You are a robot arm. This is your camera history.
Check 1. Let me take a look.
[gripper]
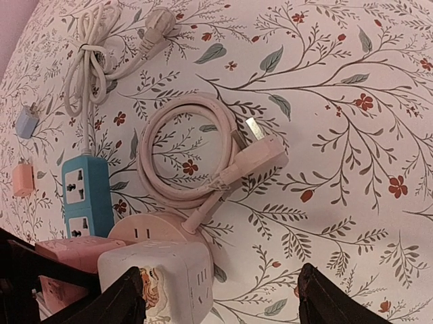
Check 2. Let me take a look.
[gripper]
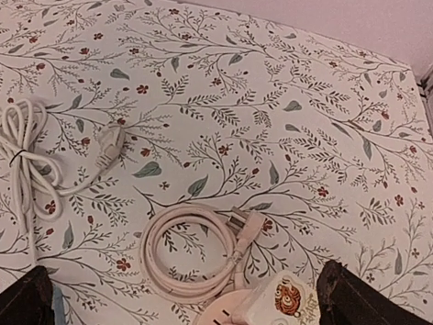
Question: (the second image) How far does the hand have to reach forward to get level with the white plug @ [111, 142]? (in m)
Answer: 0.249 meters

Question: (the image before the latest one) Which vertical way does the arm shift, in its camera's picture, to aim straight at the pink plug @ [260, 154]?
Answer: up

